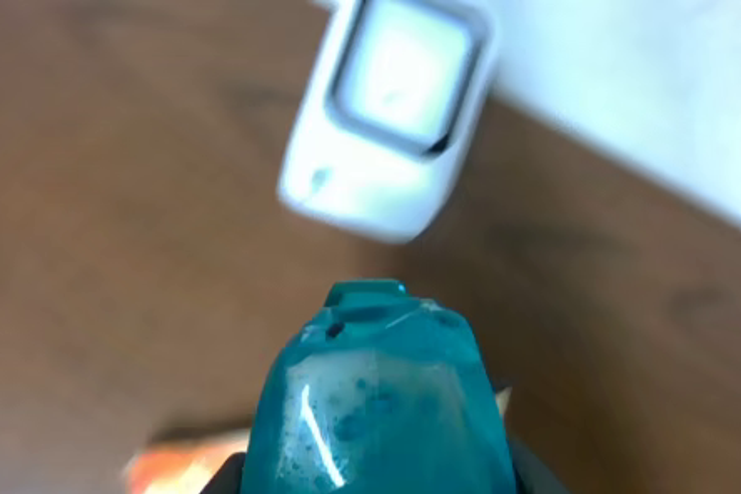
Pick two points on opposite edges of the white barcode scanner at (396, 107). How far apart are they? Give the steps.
True size ≈ 8.7 cm
Opposite edges: (311, 81), (472, 132)
Size in pixels = √((472 - 311)² + (132 - 81)²) = 169 px
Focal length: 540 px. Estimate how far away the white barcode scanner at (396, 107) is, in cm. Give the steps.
Distance = focal length · true size / size in pixels = 540 · 8.7 / 169 = 27.8 cm
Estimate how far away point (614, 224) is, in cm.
38.9
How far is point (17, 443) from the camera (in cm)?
26.9
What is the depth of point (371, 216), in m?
0.278
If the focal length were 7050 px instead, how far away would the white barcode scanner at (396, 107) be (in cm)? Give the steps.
Distance = focal length · true size / size in pixels = 7050 · 8.7 / 169 = 362.9 cm
